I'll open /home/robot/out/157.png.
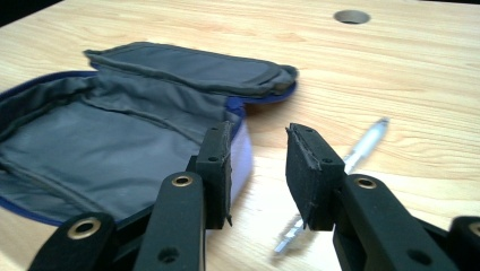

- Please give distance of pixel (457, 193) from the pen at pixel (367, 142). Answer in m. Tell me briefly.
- About 0.064 m apart.
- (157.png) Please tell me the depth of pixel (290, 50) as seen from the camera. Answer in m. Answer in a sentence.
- That's 0.304 m.
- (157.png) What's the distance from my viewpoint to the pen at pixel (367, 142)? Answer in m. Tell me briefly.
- Roughly 0.191 m.
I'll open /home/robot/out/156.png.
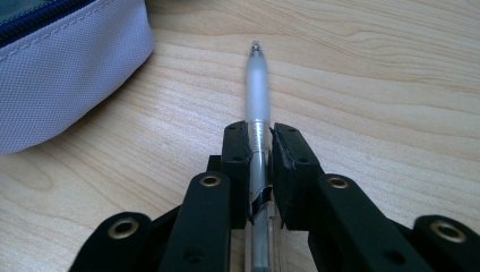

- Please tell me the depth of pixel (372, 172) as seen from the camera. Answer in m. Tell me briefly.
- Roughly 0.114 m.
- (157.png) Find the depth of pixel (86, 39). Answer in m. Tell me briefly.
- Somewhere near 0.366 m.
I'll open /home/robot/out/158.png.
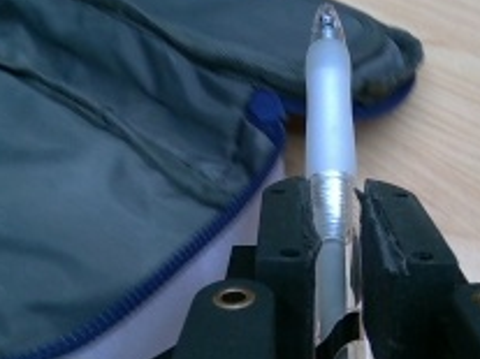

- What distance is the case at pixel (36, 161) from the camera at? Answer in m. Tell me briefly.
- Roughly 0.193 m.
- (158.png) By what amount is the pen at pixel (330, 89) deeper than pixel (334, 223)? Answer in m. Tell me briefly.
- About 0.023 m.
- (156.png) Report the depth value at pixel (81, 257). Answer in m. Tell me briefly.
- Maybe 0.049 m.
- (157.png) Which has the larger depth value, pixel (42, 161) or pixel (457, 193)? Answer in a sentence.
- I'd go with pixel (42, 161).
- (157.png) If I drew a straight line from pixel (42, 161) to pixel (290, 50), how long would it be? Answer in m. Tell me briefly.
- Close to 0.277 m.
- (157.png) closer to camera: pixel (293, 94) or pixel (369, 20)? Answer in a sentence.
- Pixel (293, 94) is in front.
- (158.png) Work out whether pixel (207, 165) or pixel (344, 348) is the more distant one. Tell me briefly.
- Pixel (207, 165), I'd say.
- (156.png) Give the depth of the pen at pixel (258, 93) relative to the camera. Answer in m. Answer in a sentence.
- I'd estimate 0.108 m.
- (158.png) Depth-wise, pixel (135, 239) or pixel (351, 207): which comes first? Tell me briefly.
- Pixel (351, 207).
